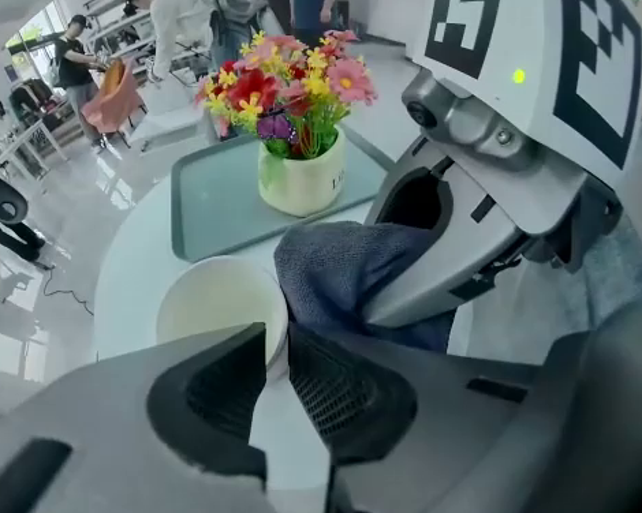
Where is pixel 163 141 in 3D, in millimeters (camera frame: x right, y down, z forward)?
(-946, -695, 895)

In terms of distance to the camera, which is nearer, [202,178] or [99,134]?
[202,178]

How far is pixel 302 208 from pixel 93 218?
5.864 feet

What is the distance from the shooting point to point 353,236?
0.114 m

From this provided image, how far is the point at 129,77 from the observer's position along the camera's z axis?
3.333ft

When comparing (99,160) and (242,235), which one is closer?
(242,235)

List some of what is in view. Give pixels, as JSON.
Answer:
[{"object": "cream mug", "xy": [220, 310]}]

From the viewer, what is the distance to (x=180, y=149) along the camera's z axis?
0.946 m

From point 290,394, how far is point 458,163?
19.9 centimetres

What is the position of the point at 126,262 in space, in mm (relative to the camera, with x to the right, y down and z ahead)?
(-255, 18, 202)

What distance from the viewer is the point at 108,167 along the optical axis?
1.210 m

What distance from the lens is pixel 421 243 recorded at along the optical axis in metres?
0.100

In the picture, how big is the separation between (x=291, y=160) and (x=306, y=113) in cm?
4.8

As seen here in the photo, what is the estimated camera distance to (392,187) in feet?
0.432

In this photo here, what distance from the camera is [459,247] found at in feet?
0.261

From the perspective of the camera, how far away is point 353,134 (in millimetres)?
345

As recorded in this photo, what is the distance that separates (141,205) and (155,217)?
5.2cm

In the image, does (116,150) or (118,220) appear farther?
(116,150)
